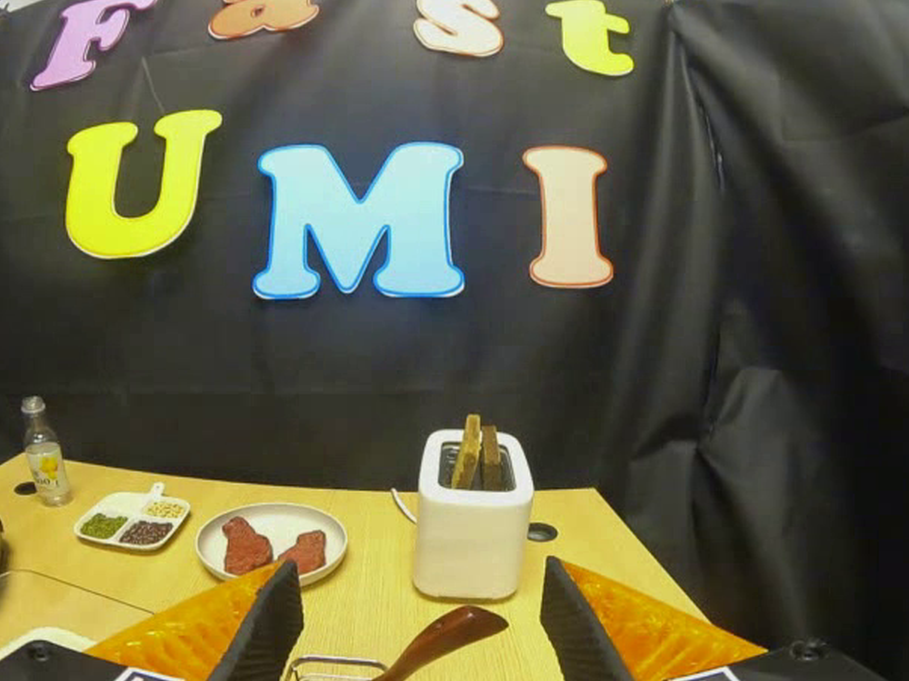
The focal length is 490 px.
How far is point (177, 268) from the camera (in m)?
0.757
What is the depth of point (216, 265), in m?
0.767
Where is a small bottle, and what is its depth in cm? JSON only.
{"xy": [38, 449], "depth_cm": 56.4}
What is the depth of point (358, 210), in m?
0.779
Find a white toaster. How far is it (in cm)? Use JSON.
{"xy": [474, 523], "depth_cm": 46.2}
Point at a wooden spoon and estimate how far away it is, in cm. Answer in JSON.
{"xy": [397, 678], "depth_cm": 24.0}
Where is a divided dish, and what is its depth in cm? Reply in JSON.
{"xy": [132, 523], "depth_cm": 57.6}
